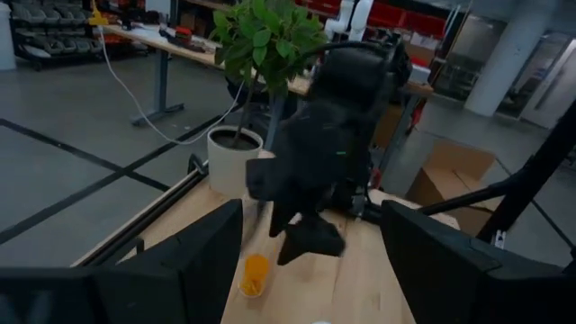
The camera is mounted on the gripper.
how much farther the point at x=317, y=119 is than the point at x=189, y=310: 220 mm
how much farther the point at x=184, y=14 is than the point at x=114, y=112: 1784 mm
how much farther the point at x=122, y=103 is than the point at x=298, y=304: 2547 mm
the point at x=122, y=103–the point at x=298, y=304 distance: 3238 mm
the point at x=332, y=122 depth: 276 mm
